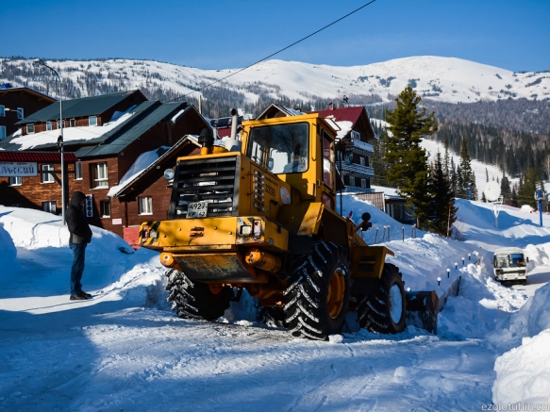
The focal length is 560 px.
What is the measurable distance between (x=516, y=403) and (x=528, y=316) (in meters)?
4.43

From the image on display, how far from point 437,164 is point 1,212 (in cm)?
4039

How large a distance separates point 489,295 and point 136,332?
63.0ft

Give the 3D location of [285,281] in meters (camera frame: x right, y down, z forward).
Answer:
(0.15, 1.08, 8.01)

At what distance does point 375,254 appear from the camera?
9719 millimetres

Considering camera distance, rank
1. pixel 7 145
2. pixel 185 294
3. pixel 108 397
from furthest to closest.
1. pixel 7 145
2. pixel 185 294
3. pixel 108 397

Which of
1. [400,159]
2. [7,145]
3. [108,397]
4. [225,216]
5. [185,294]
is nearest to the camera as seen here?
[108,397]

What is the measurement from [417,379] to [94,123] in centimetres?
4212

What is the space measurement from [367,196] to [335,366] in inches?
1808

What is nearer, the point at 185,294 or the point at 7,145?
the point at 185,294

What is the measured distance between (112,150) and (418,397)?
36485 millimetres

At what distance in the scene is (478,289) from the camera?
79.1 ft

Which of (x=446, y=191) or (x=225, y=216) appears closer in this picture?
(x=225, y=216)

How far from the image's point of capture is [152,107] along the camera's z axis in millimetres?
44365

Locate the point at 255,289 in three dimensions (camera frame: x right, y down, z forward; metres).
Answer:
(-0.29, 1.22, 8.14)

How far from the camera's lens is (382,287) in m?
9.55

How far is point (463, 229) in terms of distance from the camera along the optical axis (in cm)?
6022

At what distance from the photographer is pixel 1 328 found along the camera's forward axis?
26.2 ft

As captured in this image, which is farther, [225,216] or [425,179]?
[425,179]

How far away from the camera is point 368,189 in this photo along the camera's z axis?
205 feet

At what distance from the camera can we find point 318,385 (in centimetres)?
531

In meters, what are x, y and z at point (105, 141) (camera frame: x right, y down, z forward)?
(-12.27, -4.64, 40.09)

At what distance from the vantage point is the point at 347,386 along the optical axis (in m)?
5.25
